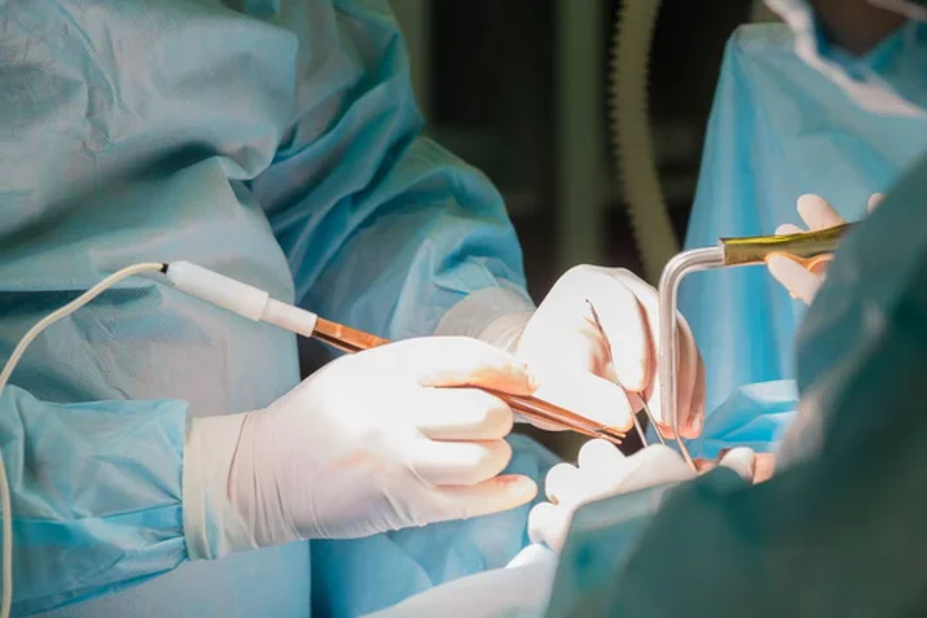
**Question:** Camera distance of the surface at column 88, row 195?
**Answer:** 0.775m

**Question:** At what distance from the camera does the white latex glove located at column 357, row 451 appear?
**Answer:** 0.720m

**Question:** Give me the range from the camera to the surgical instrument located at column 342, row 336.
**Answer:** 0.768m

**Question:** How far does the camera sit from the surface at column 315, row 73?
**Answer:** 0.866m

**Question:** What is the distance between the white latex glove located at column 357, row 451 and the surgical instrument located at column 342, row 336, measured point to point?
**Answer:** 0.074m

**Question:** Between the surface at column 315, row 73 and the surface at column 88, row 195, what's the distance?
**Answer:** 0.160m

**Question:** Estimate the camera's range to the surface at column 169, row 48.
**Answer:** 0.775m

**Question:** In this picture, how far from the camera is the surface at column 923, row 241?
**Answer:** 0.473m

